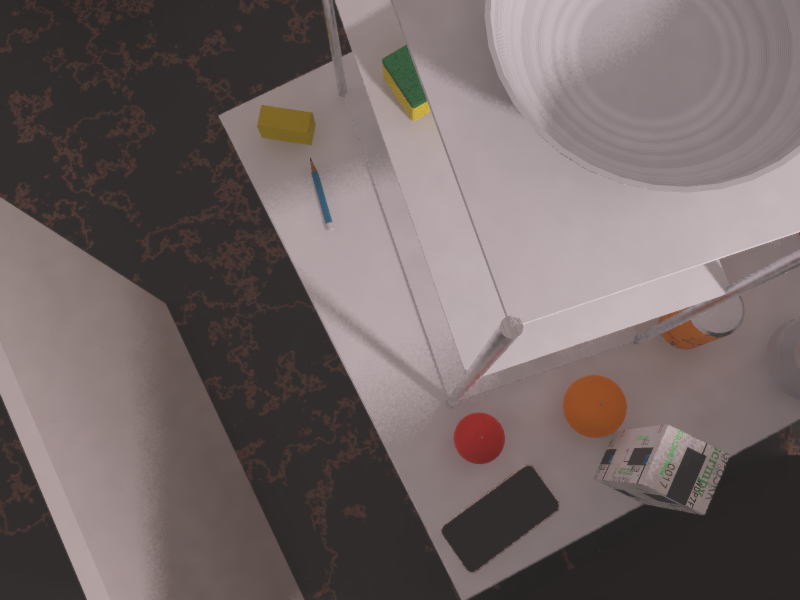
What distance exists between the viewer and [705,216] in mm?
458

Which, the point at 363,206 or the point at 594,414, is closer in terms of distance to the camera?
the point at 594,414

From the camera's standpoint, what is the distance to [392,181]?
1.121m

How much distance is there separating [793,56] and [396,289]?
690 mm

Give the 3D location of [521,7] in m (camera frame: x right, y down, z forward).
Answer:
(0.067, -0.161, 0.462)

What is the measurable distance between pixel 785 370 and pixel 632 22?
708mm

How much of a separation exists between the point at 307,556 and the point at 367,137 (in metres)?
0.978

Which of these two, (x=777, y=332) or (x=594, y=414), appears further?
(x=777, y=332)

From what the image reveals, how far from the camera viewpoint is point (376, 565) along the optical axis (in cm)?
173.6

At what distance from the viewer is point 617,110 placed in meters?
0.466

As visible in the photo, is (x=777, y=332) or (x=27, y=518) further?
(x=27, y=518)

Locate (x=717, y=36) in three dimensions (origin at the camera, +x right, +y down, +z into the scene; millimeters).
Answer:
(179, -149, 474)

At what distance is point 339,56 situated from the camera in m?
1.038

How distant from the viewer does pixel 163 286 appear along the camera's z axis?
6.067 ft

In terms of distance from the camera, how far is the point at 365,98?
1143 mm

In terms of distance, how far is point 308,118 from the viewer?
1101mm

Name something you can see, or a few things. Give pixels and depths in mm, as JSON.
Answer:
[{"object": "phone", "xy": [499, 518], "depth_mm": 1037}, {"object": "box", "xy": [663, 468], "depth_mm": 839}]

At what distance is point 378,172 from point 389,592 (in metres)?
0.980
